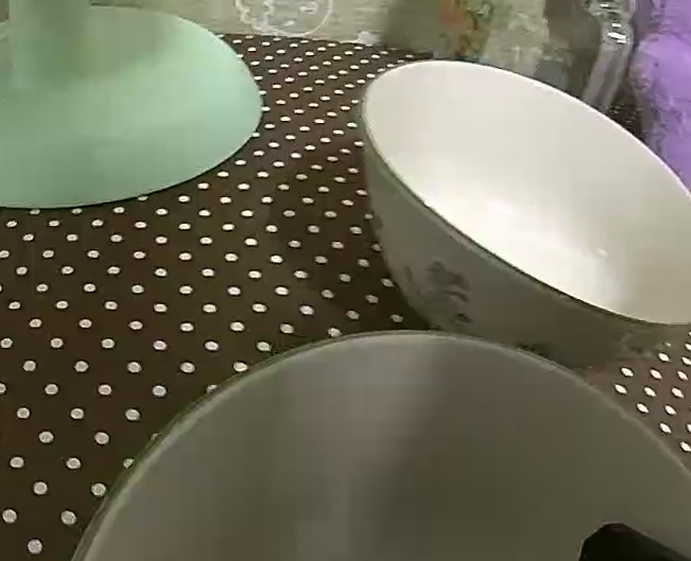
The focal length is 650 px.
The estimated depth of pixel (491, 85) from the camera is 0.24 m.
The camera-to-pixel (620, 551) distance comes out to 0.11 m.
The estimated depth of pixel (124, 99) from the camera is 0.27 m.
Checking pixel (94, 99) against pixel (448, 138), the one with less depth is pixel (448, 138).
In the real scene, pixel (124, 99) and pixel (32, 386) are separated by 0.14 m, point to point.
